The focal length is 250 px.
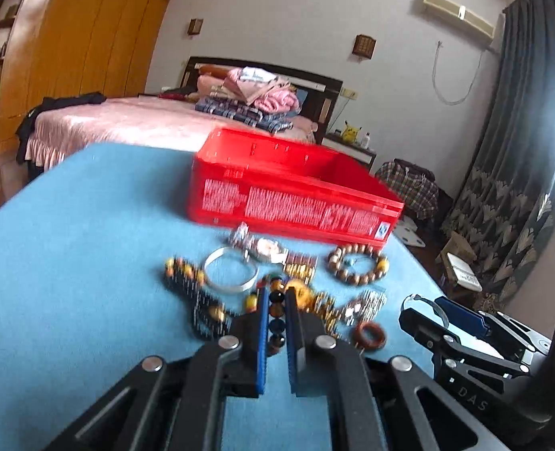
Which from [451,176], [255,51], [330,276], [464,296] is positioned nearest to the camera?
[330,276]

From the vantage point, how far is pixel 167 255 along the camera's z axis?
189 millimetres

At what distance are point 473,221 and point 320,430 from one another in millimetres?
1995

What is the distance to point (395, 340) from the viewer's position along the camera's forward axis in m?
0.168

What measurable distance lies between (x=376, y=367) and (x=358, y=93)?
2.539 m

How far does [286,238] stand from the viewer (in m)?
0.260

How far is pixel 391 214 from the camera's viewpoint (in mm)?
266

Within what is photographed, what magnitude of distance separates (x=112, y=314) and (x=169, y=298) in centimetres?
4.3

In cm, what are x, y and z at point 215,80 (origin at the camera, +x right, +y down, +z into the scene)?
(-46.1, -109.6, 158.3)

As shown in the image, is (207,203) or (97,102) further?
(97,102)

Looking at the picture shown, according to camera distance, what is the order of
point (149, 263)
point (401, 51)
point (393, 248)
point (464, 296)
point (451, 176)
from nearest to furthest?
point (149, 263), point (393, 248), point (464, 296), point (401, 51), point (451, 176)

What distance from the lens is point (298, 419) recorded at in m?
0.102

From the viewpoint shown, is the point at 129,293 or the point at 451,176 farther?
the point at 451,176

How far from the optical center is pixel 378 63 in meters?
1.880

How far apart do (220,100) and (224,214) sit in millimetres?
1435

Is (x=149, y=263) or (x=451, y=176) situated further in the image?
(x=451, y=176)

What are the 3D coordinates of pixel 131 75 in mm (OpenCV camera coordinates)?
(-2049, -2140, 2545)

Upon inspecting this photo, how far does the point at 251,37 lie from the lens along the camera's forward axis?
2.186 metres

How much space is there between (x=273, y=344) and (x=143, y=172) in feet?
1.044

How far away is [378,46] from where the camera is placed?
1.800 metres

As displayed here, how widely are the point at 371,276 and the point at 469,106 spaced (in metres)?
2.610

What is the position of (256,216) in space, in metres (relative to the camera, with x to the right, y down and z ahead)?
(-0.021, -0.009, 0.245)

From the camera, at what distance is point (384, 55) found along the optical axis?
71.68 inches
